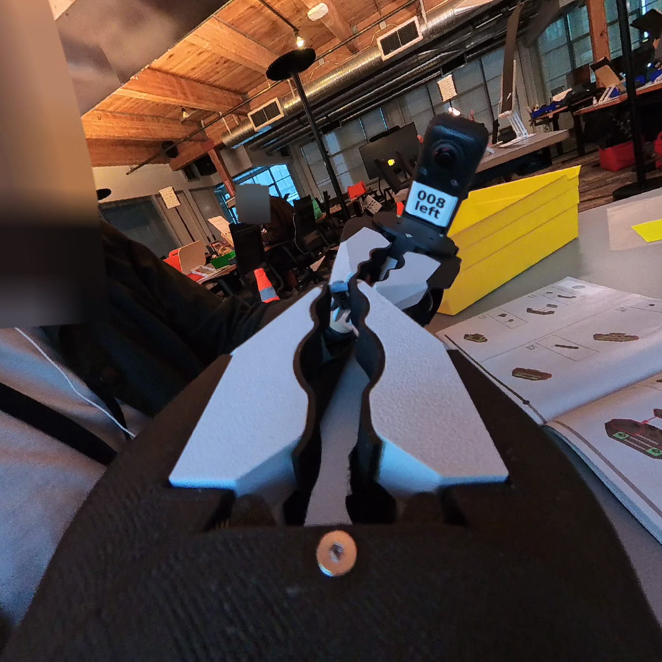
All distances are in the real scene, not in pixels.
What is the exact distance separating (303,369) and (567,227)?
0.552 metres

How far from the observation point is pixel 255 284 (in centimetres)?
269.6

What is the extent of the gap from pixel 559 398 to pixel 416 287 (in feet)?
0.467

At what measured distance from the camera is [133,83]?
419.0 centimetres

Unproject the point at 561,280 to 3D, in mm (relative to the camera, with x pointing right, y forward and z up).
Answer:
(284, 408, 64)

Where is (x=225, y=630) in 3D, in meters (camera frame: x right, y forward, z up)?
(-0.013, 0.045, -0.038)

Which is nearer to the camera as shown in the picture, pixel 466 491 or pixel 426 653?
pixel 426 653

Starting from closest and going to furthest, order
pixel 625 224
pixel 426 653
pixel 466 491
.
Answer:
pixel 426 653 < pixel 466 491 < pixel 625 224

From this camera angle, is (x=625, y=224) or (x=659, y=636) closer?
(x=659, y=636)

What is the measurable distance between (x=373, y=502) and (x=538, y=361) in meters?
0.184

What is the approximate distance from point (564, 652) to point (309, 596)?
32mm

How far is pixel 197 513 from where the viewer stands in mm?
61

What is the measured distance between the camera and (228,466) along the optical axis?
68 millimetres

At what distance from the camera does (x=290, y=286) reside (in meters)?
3.316

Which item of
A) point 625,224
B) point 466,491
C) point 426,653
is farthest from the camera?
point 625,224

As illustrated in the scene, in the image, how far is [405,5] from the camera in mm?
4734

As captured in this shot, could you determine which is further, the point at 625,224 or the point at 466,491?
the point at 625,224

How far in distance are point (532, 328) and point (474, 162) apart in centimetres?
18.9

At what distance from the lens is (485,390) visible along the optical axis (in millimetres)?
83

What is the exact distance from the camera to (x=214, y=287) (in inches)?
122.40

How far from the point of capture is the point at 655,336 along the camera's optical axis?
25.6 cm

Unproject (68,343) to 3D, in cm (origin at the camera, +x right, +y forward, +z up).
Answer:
(-23.1, 30.9, -0.9)
